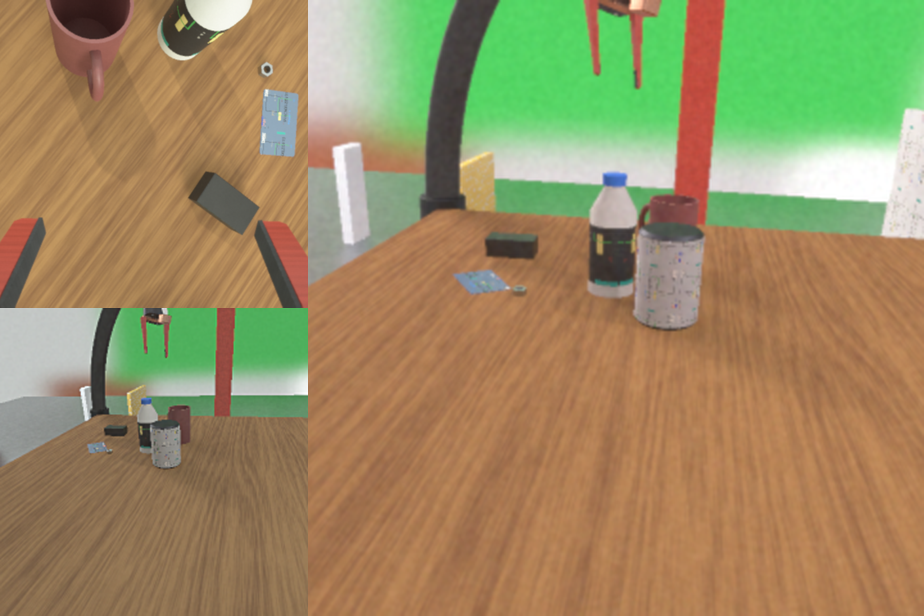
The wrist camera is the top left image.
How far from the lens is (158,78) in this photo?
1.167 ft

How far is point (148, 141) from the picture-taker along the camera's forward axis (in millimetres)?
353

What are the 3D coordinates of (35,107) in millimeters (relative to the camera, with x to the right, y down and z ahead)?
(-129, -51, 320)

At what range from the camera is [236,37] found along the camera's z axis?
38.2 centimetres

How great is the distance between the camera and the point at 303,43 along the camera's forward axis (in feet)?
1.341

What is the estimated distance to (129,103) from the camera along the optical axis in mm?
347

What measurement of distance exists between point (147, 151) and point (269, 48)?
215 millimetres

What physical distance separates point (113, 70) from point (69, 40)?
0.356ft

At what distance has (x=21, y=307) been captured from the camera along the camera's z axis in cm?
31.8

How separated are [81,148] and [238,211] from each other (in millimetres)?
199

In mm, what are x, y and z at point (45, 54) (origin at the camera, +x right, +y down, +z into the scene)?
(-119, -110, 322)

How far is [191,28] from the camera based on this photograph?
283mm

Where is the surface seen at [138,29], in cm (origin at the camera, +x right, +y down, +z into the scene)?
(-1.9, -14.7, 34.9)

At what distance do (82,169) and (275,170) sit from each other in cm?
25.3

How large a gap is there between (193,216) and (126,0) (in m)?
0.250

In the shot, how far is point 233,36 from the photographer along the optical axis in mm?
381

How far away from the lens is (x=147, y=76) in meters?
0.352

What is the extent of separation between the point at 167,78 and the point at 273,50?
0.155 m
